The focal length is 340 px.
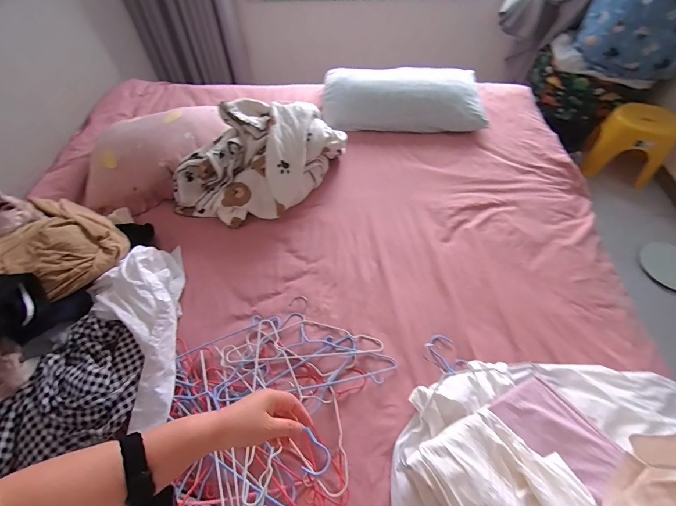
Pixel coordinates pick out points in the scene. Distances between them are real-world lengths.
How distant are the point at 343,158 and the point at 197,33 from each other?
1.54 meters

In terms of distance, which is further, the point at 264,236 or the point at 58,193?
the point at 58,193

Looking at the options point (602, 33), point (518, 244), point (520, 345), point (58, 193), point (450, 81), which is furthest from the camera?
point (602, 33)

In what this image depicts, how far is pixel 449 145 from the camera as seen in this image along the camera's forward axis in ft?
4.54

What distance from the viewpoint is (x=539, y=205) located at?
117.2 centimetres

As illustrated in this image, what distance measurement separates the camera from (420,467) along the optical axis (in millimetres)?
672

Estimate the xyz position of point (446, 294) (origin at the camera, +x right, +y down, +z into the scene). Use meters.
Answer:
(0.314, 0.121, 0.986)

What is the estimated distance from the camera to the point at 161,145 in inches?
46.29

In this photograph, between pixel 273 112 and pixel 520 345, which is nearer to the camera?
pixel 520 345

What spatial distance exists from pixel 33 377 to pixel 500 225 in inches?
52.84

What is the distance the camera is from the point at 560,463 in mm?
684

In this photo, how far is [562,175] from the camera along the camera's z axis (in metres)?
1.27

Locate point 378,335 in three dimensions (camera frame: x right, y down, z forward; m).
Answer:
(0.109, 0.225, 0.921)

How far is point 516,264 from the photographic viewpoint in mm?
1034

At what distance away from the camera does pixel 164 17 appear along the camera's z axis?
1.95m

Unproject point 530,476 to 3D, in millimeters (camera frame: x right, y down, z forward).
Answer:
(362, 421, 642)

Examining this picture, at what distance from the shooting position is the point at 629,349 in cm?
86.5

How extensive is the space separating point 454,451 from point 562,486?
0.628 ft

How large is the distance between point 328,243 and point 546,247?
27.69 inches

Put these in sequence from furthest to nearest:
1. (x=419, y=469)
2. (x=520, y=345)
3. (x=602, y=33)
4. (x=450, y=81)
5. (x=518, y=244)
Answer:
(x=602, y=33) → (x=450, y=81) → (x=518, y=244) → (x=520, y=345) → (x=419, y=469)

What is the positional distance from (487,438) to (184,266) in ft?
3.04

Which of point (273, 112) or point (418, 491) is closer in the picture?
point (418, 491)

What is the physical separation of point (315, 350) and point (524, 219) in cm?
81.5
